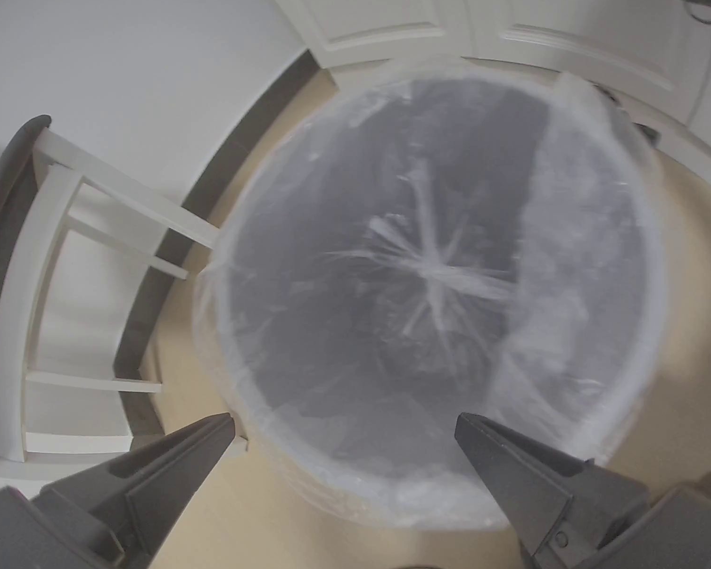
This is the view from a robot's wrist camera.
How much further from the camera does the surface at x=158, y=322 appear to be than the surface at x=214, y=408? Measure in centimetres. Just the number.
19.0
Find the distance between the surface at x=125, y=380 and the camera. Measure in centimetres. Just the number.
43.1
The surface at x=363, y=105 and the surface at x=204, y=227: which is further from the camera?
surface at x=204, y=227
What depth would a depth sensor at the camera report for the surface at x=224, y=205? Measure in centimetres. Just the number.
64.0
How much is the distance from the surface at x=363, y=105 to the surface at x=125, y=380? Measure in centimetres. Just the number.
74.1
